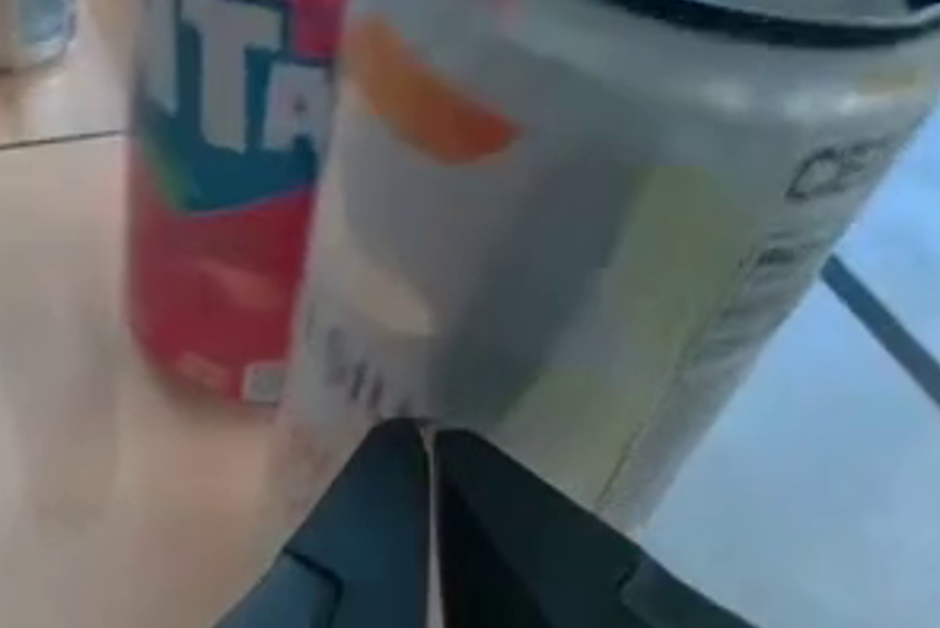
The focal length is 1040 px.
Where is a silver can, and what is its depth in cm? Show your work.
Location: (626, 192)
Opposite edges: (346, 22), (869, 198)
Span in the image = sqrt((869 - 346)**2 + (198 - 22)**2) = 552 px
Actual span ~ 5.2 cm
Depth = focal length * actual span / span in the image = 1040 * 5.2 / 552 = 9.8 cm
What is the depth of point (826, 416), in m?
1.566
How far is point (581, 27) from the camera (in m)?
0.085
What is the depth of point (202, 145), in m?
0.182
